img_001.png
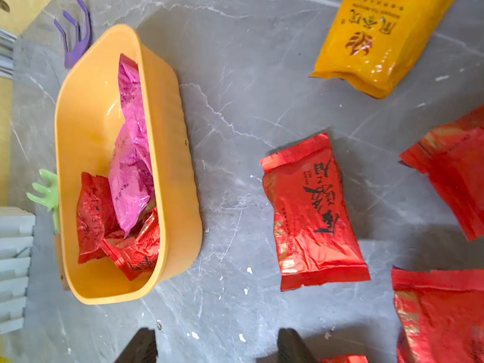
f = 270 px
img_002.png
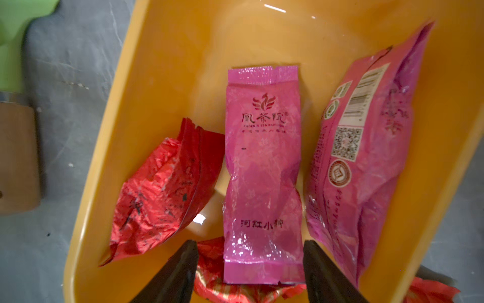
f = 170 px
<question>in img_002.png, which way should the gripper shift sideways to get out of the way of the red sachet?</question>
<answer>right</answer>
